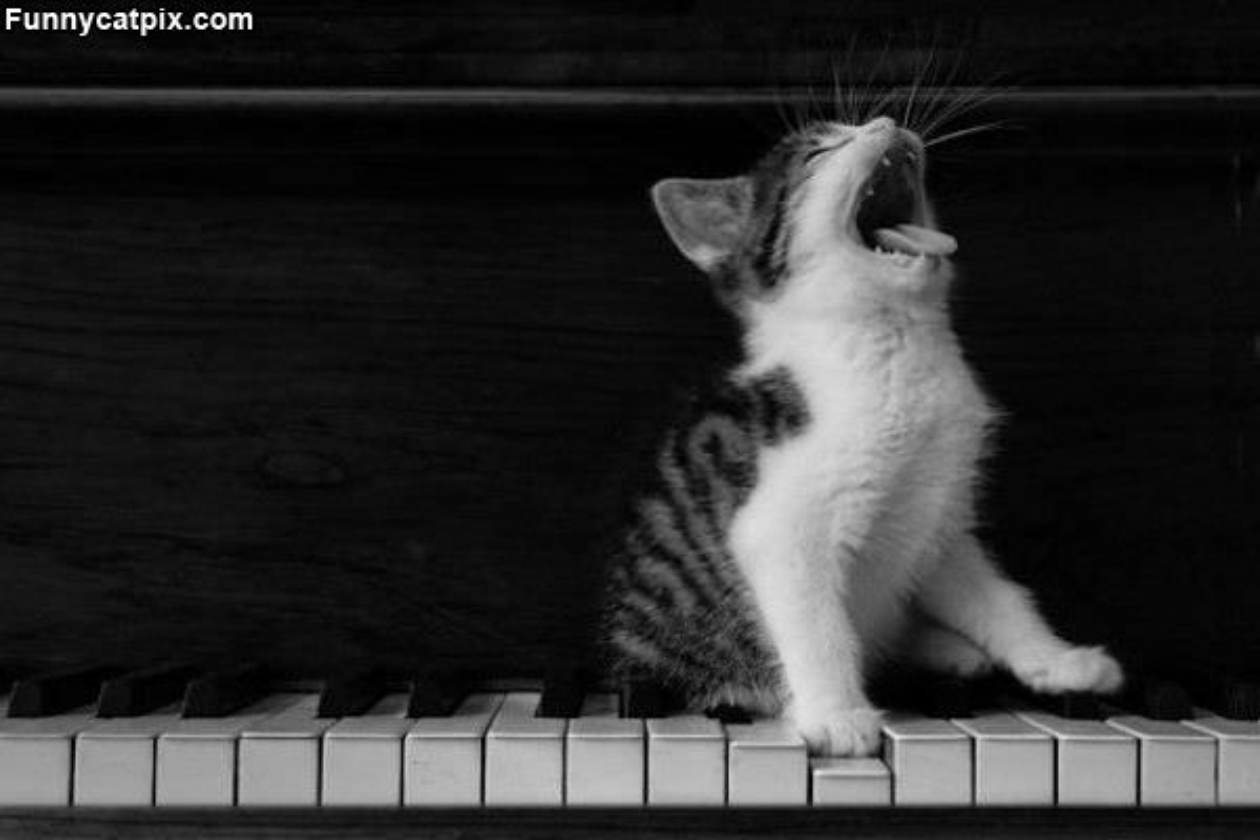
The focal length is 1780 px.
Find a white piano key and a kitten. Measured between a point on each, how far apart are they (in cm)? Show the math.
White piano key: at (206, 754), depth ~ 49.6 cm
Kitten: at (824, 458), depth ~ 54.5 cm
Offset across the image ~ 19.5 cm
Depth offset = 54.5 - 49.6 = 4.9 cm
Distance = sqrt(offset across the image**2 + depth offset**2) = sqrt(19.5**2 + 4.9**2) = 20.1 cm
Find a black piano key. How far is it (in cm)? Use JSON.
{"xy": [143, 691], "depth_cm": 52.5}
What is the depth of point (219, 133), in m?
0.559
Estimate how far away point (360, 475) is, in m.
0.617
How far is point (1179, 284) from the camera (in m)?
0.621
